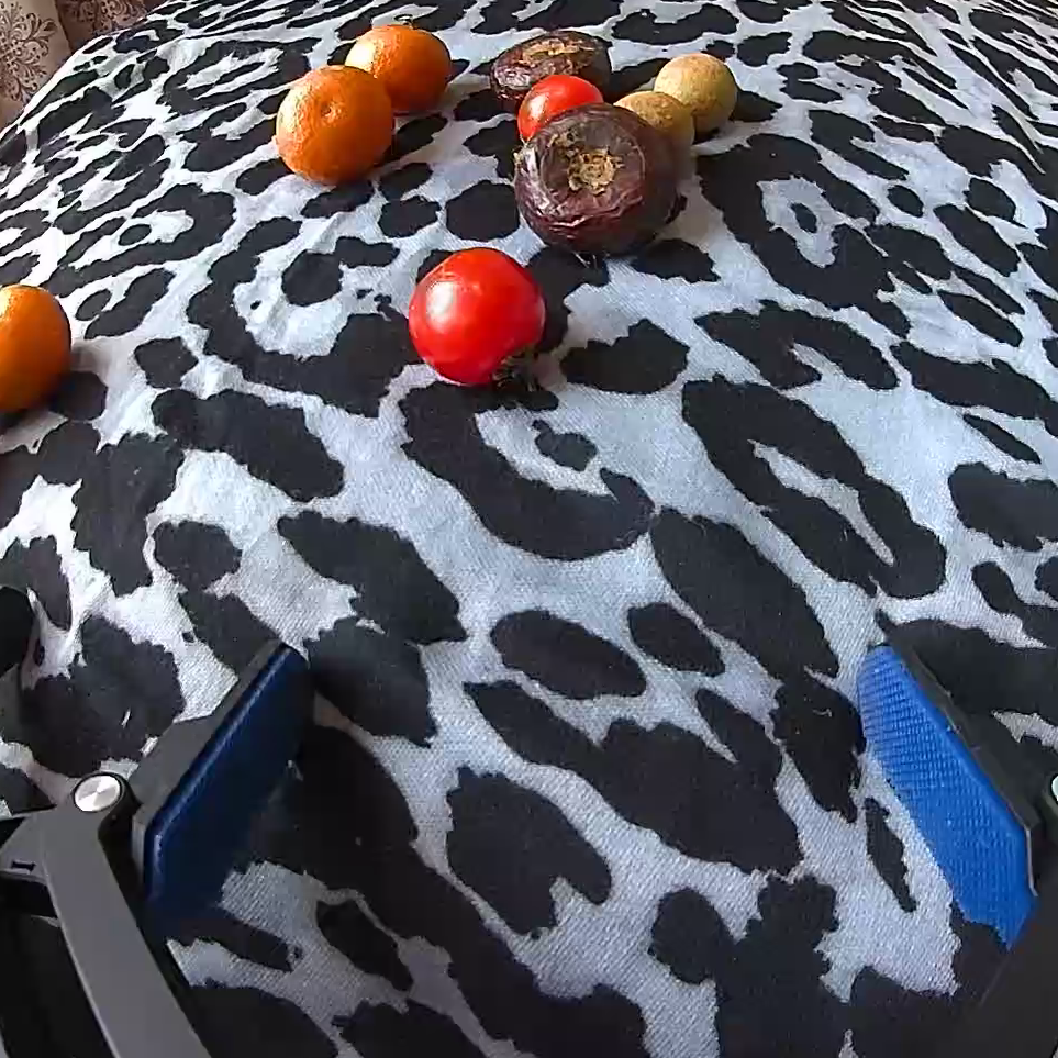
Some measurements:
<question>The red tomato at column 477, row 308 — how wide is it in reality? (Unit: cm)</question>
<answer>2.8 cm.</answer>
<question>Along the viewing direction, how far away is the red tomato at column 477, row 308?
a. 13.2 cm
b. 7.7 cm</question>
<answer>a</answer>
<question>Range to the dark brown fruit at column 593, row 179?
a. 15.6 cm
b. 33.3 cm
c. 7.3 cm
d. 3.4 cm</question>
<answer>a</answer>
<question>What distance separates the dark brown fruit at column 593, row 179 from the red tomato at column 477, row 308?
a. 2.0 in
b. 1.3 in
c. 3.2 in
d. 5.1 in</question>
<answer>a</answer>
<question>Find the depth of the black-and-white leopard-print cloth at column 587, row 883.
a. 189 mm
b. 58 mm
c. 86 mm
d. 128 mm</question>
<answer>c</answer>
